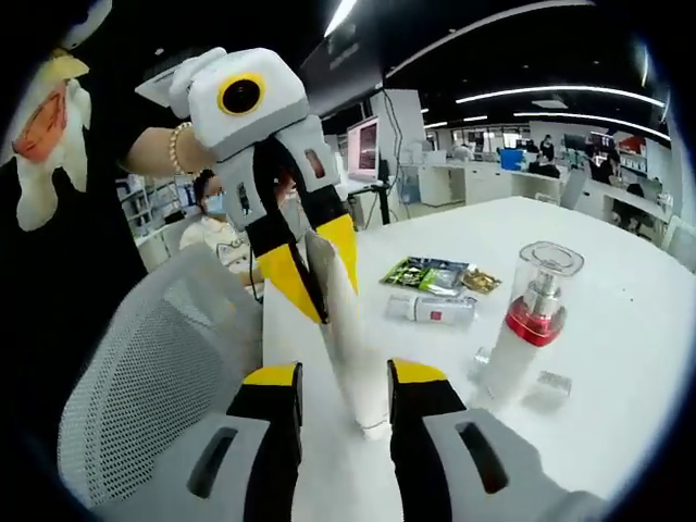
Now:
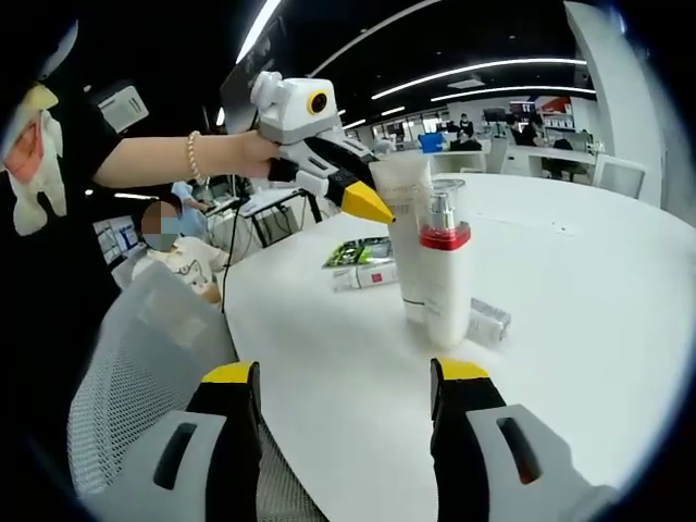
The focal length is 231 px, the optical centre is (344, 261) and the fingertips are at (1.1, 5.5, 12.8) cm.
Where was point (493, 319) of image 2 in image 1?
[556, 388]
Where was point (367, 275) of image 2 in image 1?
[425, 309]
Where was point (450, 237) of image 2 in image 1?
[542, 326]
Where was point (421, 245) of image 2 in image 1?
[505, 322]
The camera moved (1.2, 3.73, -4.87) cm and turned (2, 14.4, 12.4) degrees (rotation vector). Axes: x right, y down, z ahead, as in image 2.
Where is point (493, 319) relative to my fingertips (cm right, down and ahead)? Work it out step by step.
Same point in image 1: (556, 388)
Lens distortion: too large to triangulate
Depth ~ 19.9 cm
Right of the camera ~ 15.6 cm
Down from the camera ~ 6.1 cm
From the fingertips = (right, down, depth) - fingertips = (15.6, 6.1, 19.9) - (1.1, 5.5, 12.8) = (14.5, 0.6, 7.1) cm
Is that point where the fingertips would close? no
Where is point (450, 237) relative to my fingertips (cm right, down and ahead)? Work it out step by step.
Same point in image 1: (542, 326)
Lens distortion: too large to triangulate
Depth ~ 16.1 cm
Right of the camera ~ 8.0 cm
Down from the camera ~ -1.8 cm
From the fingertips = (right, down, depth) - fingertips = (8.0, -1.8, 16.1) - (1.1, 5.5, 12.8) = (6.9, -7.3, 3.3) cm
Is that point where the fingertips would close? no
